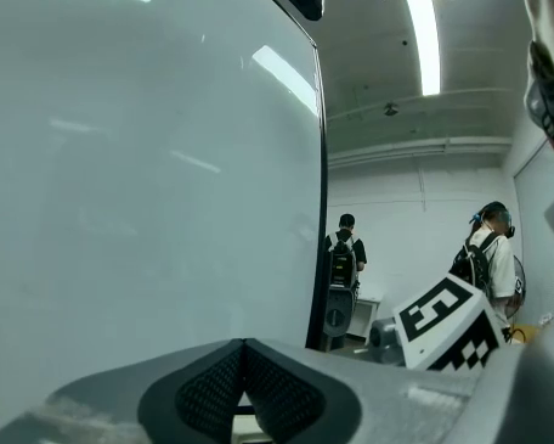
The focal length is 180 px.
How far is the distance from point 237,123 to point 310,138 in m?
0.162

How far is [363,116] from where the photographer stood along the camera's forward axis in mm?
2471

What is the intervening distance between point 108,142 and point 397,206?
3049mm

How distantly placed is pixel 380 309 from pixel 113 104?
2885 mm

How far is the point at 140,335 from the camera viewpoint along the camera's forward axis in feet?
0.333

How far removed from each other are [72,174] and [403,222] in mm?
3029

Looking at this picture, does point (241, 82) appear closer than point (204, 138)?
No

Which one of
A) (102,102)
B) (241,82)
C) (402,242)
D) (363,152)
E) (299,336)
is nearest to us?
(102,102)

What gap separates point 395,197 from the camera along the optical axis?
2562 millimetres

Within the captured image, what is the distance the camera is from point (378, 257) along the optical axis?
247.4 centimetres

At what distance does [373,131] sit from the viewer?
261.9 cm

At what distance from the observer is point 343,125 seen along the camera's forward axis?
8.971 feet

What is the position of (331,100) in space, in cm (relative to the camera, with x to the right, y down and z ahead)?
(83.3, -174.7, 247.3)

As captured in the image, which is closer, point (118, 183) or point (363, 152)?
point (118, 183)

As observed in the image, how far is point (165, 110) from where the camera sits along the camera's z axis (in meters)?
0.126

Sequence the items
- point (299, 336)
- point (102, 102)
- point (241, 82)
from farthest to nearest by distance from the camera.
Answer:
point (299, 336) > point (241, 82) > point (102, 102)

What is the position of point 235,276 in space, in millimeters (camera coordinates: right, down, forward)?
(-42, 57, 180)

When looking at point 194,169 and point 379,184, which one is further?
point 379,184

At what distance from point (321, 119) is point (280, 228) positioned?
0.256 metres

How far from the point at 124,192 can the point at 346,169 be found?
10.868 ft

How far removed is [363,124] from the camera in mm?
2599

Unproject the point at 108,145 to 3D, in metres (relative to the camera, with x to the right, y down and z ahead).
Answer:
(-0.115, -0.059, 0.092)

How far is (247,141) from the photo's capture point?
0.646 ft
